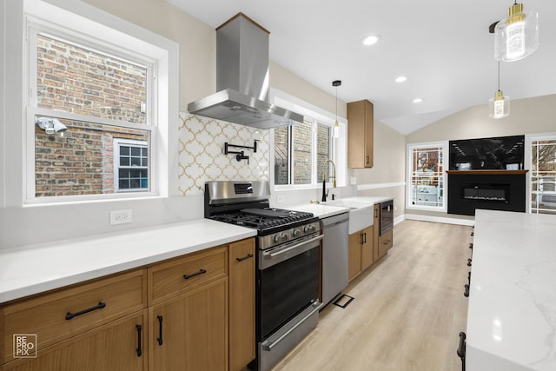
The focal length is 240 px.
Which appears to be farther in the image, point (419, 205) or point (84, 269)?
point (419, 205)

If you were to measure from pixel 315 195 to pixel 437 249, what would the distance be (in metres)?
2.71

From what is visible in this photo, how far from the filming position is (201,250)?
1282mm

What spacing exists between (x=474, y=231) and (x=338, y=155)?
2634mm

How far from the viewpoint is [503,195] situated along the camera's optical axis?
5.82 metres

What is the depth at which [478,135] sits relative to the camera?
240 inches

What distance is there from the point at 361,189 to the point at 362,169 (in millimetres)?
400

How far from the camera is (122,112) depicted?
5.65 feet

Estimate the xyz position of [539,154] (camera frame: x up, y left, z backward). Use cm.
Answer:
(71, -591, -542)

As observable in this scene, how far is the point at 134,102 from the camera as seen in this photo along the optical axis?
1.79 metres

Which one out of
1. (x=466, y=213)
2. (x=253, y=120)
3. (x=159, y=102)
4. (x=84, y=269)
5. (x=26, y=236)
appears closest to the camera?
(x=84, y=269)

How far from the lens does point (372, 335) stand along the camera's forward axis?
6.59ft

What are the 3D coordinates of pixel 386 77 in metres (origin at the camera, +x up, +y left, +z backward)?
(1.41, -1.42, -3.14)

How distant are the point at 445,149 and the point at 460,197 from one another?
1.37 m

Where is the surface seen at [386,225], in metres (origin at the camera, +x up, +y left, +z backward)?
(-0.62, -1.69, -3.74)

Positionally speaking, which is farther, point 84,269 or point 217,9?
point 217,9

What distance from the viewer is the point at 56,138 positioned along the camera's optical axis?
4.77 feet

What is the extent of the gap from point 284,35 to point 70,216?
217 cm

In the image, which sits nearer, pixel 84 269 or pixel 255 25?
pixel 84 269

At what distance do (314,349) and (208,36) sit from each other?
268cm

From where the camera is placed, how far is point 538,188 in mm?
5453

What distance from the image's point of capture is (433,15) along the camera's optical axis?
1924 mm

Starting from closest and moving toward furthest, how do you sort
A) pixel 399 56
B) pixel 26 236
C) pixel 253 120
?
pixel 26 236, pixel 253 120, pixel 399 56
